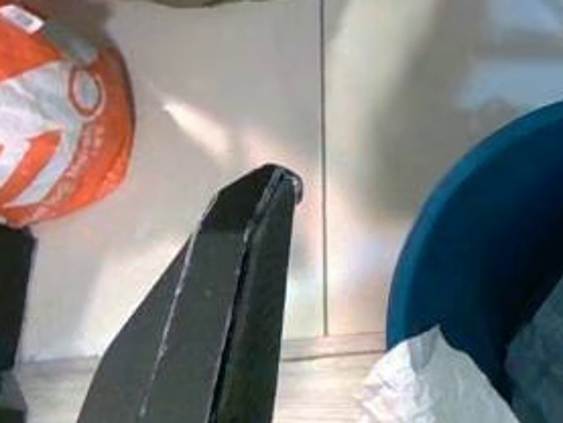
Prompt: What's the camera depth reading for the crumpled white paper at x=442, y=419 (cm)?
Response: About 50.7 cm

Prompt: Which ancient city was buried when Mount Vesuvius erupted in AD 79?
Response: Pompeii was buried by that eruption, along with nearby towns such as Herculaneum.

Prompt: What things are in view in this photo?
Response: I can see a black gripper finger, an orange and white bag, a blue bin, crumpled white material, a dark object at the left edge and a pale tiled floor.

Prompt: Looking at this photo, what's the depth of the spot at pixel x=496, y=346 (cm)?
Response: About 70.6 cm

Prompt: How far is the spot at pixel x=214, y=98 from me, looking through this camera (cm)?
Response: About 97.5 cm

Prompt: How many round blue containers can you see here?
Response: There is one round blue container.

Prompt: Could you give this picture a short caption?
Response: Black gripper above a tiled floor

